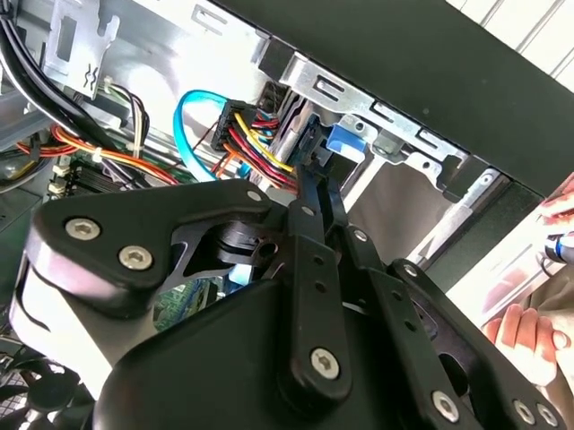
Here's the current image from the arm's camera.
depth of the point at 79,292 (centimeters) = 7
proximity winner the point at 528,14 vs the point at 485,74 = point at 485,74
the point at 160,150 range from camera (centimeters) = 32
